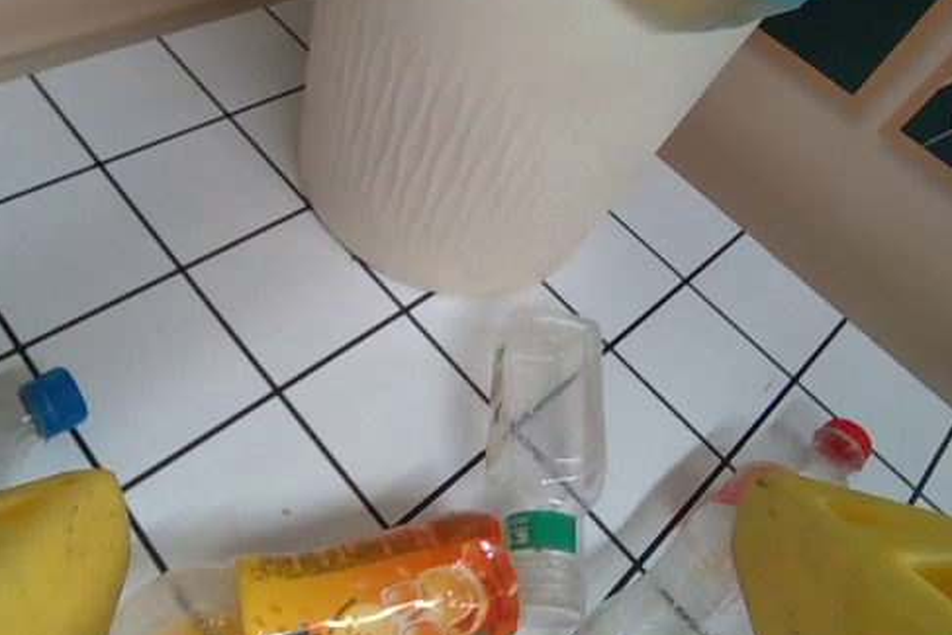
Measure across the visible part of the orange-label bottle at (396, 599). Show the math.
True span ≈ 12.0 cm
Endpoints: (244, 630), (515, 575)
Apparent span = sqrt((515 - 244)^2 + (630 - 575)^2) = 277 px
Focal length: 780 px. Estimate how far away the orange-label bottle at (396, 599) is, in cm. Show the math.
Distance = focal length * true span / apparent span = 780 * 12.0 / 277 = 33.8 cm
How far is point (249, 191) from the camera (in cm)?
52.9
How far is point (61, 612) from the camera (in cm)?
7.9
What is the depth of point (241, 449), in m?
0.415
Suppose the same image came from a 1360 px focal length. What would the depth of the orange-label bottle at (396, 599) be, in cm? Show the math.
Distance = focal length * true span / apparent span = 1360 * 12.0 / 277 = 58.9 cm
